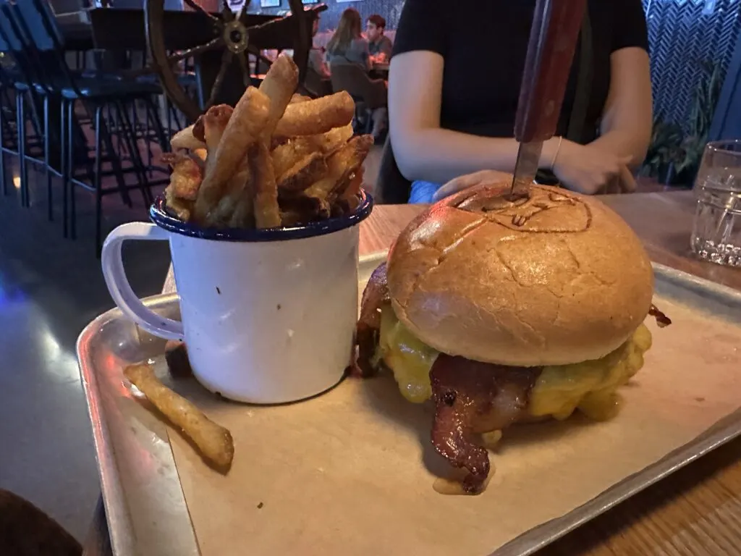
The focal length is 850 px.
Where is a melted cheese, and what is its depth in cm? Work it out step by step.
Pixel: (548, 387)
Edges: (376, 356), (625, 382)
Apparent size = √((625 − 376)² + (382 − 356)²) = 250 px
Physical size ≈ 10.8 cm
Depth = focal length × physical size ÷ apparent size = 850 × 10.8 ÷ 250 = 36.7 cm
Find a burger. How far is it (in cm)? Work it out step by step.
Pixel: (508, 314)
Edges: (362, 374), (646, 254)
Apparent size = √((646 − 362)² + (374 − 254)²) = 308 px
Physical size ≈ 12.8 cm
Depth = focal length × physical size ÷ apparent size = 850 × 12.8 ÷ 308 = 35.3 cm
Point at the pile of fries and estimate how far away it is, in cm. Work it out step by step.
Pixel: (268, 158)
Edges: (167, 187), (370, 136)
Apparent size = √((370 − 167)² + (187 − 136)²) = 209 px
Physical size ≈ 8.2 cm
Depth = focal length × physical size ÷ apparent size = 850 × 8.2 ÷ 209 = 33.3 cm
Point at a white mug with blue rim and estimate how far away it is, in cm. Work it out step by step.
Pixel: (252, 301)
Edges: (103, 268), (355, 323)
Apparent size = √((355 − 103)² + (323 − 268)²) = 258 px
Physical size ≈ 11.0 cm
Depth = focal length × physical size ÷ apparent size = 850 × 11.0 ÷ 258 = 36.2 cm
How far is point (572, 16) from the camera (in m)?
0.338
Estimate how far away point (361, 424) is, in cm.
36.6
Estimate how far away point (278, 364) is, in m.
0.370
